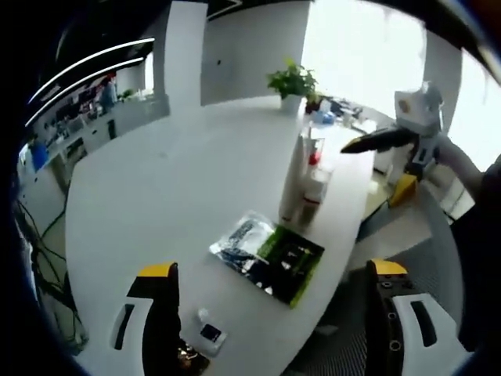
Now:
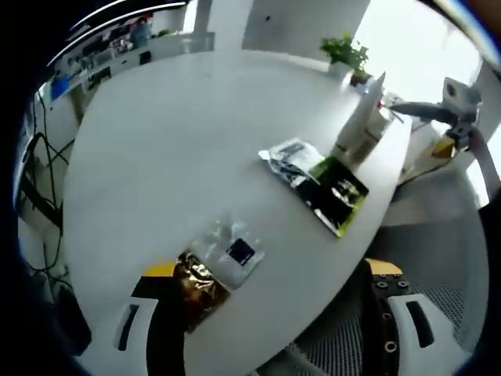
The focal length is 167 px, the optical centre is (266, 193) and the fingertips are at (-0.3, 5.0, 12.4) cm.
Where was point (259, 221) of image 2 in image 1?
[219, 308]
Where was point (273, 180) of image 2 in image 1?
[226, 270]
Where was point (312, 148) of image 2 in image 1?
[261, 222]
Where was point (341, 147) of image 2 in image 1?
[285, 218]
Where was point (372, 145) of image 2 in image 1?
[314, 207]
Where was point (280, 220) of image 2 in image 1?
[236, 305]
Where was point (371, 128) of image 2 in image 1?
[307, 192]
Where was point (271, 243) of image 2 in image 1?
[232, 327]
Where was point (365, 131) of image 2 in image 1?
[302, 197]
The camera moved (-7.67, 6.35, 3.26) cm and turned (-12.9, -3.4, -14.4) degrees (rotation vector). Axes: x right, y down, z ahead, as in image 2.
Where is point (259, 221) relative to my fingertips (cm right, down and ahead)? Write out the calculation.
Same point in image 1: (219, 308)
Lens distortion: too large to triangulate
Depth: about 18.1 cm
Right of the camera = (x - centre x) * depth / focal length = (259 - 266) * 18.1 / 167 = -0.8 cm
Down from the camera = (y - centre y) * depth / focal length = (221 - 193) * 18.1 / 167 = 3.0 cm
From the fingertips = (right, down, depth) - fingertips = (-0.8, 3.0, 18.1) - (-0.3, 5.0, 12.4) = (-0.5, -2.0, 5.7) cm
Is that point where the fingertips would close? no
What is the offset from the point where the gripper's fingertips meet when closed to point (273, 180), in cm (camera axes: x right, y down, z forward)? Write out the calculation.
Same point in image 1: (226, 270)
Lens distortion: too large to triangulate
Depth: about 21.8 cm
Right of the camera = (x - centre x) * depth / focal length = (273 - 266) * 21.8 / 167 = 0.9 cm
Down from the camera = (y - centre y) * depth / focal length = (180 - 193) * 21.8 / 167 = -1.7 cm
From the fingertips = (right, down, depth) - fingertips = (0.9, -1.7, 21.8) - (-0.3, 5.0, 12.4) = (1.2, -6.7, 9.4) cm
Is that point where the fingertips would close? no
